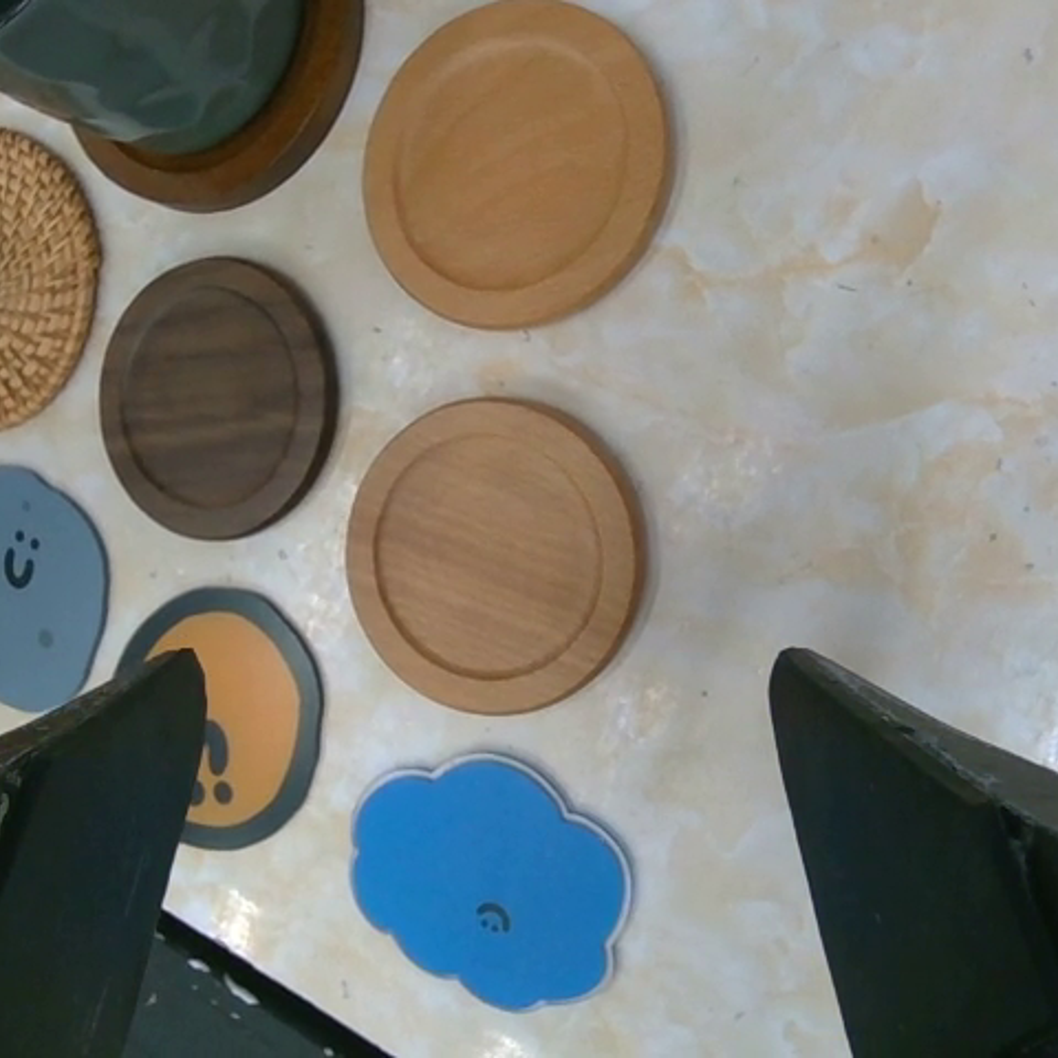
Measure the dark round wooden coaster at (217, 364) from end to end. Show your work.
Actual size ≈ 8.9 cm
Opposite edges: (218, 258), (218, 538)
Size in the image = 538 - 258 = 280 px
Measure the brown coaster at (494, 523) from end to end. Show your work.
Actual size ≈ 8.8 cm
Opposite edges: (494, 402), (494, 713)
Size in the image = 713 - 402 = 311 px
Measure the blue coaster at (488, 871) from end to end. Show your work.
Actual size ≈ 8.7 cm
Opposite edges: (377, 785), (606, 979)
Size in the image = √((606 - 377)² + (979 - 785)²) = 300 px
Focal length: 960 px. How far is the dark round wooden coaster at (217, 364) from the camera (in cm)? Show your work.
Depth = focal length × actual size / size in the image = 960 × 8.9 / 280 = 30.5 cm
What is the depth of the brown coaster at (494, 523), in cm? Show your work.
Depth = focal length × actual size / size in the image = 960 × 8.8 / 311 = 27.2 cm
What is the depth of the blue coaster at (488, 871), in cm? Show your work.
Depth = focal length × actual size / size in the image = 960 × 8.7 / 300 = 27.8 cm
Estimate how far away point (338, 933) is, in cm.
30.2
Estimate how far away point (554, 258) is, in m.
0.26
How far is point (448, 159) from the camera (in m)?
0.27
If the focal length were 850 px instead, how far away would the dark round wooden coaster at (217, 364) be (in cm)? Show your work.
Depth = focal length × actual size / size in the image = 850 × 8.9 / 280 = 27.0 cm
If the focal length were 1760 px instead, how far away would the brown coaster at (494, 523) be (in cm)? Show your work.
Depth = focal length × actual size / size in the image = 1760 × 8.8 / 311 = 49.8 cm
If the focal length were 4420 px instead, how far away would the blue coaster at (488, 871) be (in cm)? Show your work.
Depth = focal length × actual size / size in the image = 4420 × 8.7 / 300 = 128.2 cm
